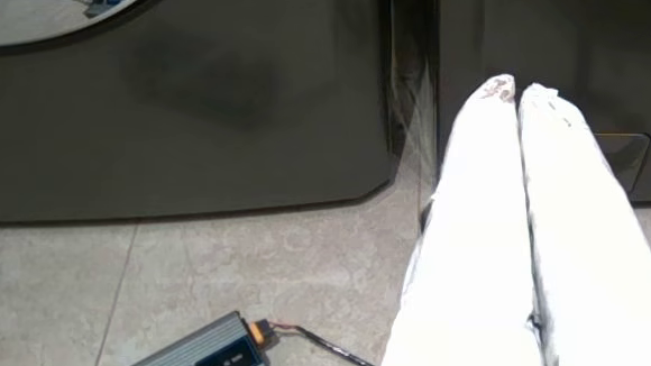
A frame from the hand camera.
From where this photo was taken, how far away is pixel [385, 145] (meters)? 0.829 meters
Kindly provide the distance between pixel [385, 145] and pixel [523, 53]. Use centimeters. 22.1 centimeters
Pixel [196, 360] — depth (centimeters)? 74.7 centimeters
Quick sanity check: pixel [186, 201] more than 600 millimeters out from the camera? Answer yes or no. yes
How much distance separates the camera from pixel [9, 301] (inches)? 34.5 inches
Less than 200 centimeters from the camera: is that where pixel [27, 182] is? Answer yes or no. yes
